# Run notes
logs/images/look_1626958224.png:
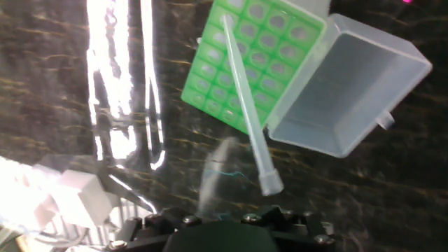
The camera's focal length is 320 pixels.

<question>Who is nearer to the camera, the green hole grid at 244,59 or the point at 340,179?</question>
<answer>green hole grid at 244,59</answer>
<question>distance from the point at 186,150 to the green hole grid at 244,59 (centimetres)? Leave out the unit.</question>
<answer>31.8</answer>
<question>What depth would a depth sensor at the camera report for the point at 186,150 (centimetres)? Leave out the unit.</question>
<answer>54.6</answer>
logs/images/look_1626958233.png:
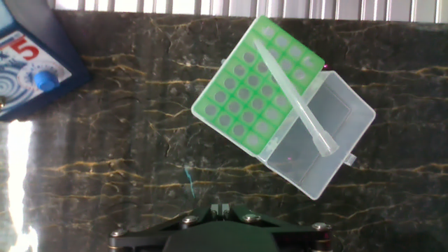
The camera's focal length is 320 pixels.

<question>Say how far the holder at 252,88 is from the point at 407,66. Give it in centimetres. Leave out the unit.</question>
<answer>28.9</answer>
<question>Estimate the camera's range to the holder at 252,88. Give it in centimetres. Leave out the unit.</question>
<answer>32.5</answer>
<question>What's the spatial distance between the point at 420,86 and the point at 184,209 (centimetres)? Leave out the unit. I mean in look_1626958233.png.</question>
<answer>39.3</answer>
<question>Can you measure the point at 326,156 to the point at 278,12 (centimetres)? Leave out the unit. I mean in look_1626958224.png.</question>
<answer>27.4</answer>
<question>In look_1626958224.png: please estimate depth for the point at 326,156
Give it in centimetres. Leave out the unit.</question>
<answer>44.8</answer>
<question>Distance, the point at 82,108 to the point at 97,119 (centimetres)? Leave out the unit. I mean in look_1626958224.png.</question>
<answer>3.3</answer>
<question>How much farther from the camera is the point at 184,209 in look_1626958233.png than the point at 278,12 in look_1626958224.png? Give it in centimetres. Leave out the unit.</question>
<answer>22.3</answer>
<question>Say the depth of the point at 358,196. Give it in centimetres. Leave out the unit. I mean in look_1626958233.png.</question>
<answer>46.9</answer>
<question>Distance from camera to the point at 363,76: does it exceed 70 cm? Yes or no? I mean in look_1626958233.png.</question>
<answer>no</answer>
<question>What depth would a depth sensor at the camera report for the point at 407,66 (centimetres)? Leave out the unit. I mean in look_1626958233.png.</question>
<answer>47.4</answer>
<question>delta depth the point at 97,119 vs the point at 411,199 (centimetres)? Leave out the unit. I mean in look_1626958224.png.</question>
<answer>14.8</answer>
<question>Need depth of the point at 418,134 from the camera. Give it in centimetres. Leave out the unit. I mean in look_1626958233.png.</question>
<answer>47.6</answer>
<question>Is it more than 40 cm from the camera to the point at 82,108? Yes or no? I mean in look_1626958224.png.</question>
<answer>yes</answer>
